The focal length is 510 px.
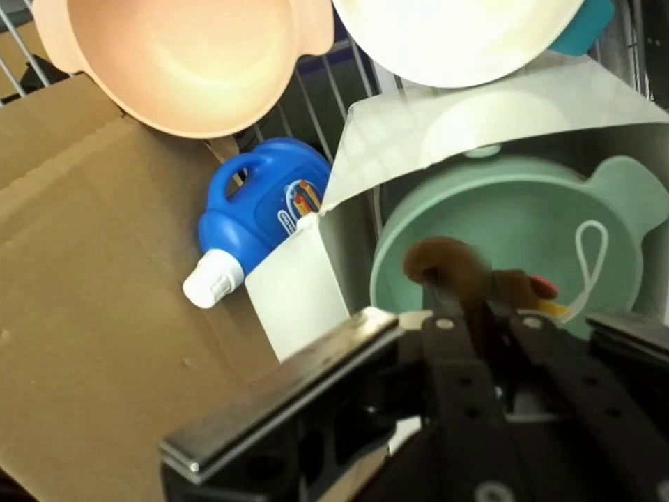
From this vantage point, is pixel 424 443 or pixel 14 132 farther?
pixel 14 132

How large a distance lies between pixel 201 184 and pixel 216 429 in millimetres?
249

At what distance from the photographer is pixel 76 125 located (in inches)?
10.47

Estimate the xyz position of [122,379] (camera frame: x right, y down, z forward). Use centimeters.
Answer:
(-9.7, 6.0, 24.5)

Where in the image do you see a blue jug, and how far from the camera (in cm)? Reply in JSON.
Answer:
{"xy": [264, 194], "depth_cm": 29.6}

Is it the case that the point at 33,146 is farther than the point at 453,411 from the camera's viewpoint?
Yes

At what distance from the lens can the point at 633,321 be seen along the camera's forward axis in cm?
12.1

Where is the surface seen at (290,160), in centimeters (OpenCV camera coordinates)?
(-2.7, -5.6, 31.5)

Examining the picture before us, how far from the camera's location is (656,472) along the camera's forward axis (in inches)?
2.73

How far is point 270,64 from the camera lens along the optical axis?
0.968 feet

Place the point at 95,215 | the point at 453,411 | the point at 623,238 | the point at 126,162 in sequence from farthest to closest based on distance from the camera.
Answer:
the point at 126,162 → the point at 95,215 → the point at 623,238 → the point at 453,411

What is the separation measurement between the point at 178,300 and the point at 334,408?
0.640 feet

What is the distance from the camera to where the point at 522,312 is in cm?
13.3

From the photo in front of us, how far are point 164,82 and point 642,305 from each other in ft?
0.939

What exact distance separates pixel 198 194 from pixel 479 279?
0.210 metres

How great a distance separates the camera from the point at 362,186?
0.213 m

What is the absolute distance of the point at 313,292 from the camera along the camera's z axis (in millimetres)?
229

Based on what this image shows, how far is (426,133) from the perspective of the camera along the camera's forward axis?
233 mm
